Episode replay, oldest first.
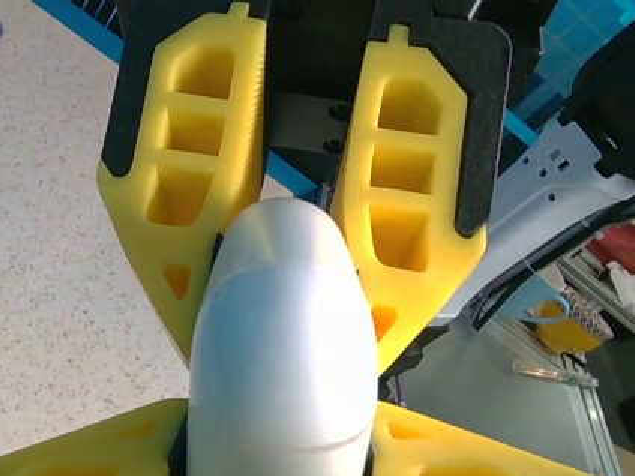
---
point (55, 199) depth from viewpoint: 51.2 centimetres
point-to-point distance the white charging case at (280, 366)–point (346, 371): 0.7 centimetres
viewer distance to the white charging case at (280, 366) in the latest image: 6.0 centimetres
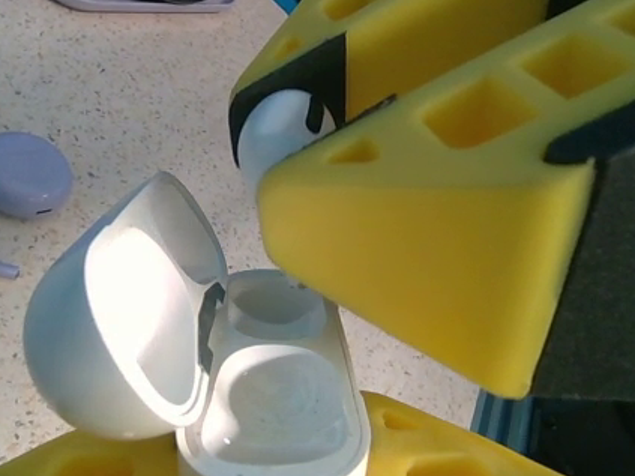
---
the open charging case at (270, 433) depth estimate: 6.6 centimetres
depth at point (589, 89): 7.0 centimetres
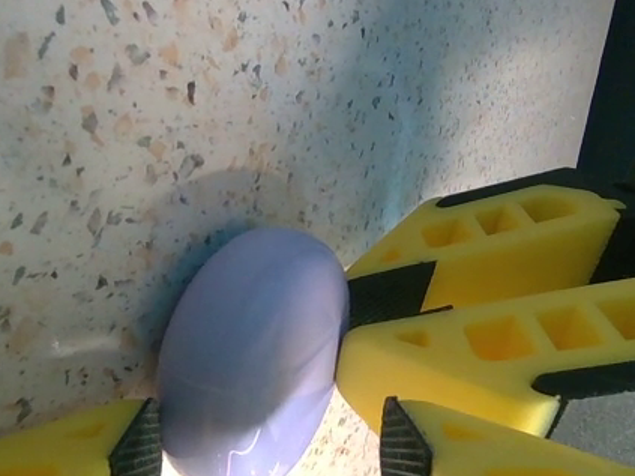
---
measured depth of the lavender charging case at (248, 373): 9.4 centimetres
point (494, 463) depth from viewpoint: 7.2 centimetres
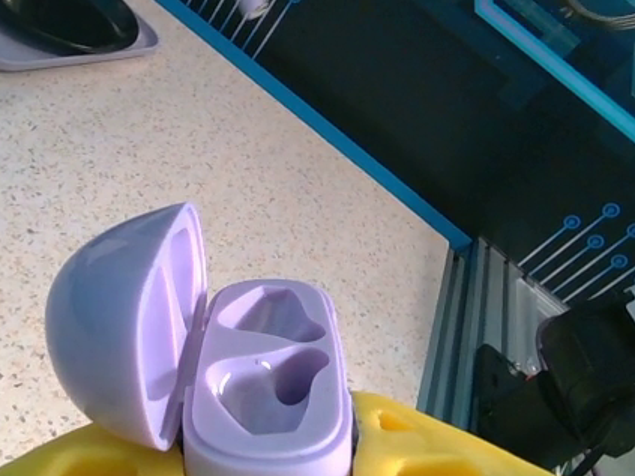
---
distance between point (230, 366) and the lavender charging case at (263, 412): 0.7 centimetres
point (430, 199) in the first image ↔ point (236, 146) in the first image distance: 3.5 centimetres
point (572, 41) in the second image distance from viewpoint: 7.1 centimetres
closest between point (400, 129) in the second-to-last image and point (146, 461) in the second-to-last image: Point (146, 461) in the second-to-last image
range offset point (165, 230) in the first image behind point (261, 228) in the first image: 2.3 centimetres
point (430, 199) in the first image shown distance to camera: 10.2 centimetres
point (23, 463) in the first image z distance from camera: 6.6 centimetres
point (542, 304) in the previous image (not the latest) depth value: 11.1 centimetres
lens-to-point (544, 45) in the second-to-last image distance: 31.7 centimetres
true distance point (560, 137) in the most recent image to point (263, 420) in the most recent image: 68.4 centimetres
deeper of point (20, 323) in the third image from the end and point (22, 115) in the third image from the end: Point (22, 115) in the third image from the end
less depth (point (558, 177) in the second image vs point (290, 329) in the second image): Point (558, 177) in the second image
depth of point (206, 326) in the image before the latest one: 9.3 centimetres
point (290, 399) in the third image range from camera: 10.3 centimetres
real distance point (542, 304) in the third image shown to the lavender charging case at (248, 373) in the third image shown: 5.5 centimetres
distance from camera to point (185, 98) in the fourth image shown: 56.2 centimetres
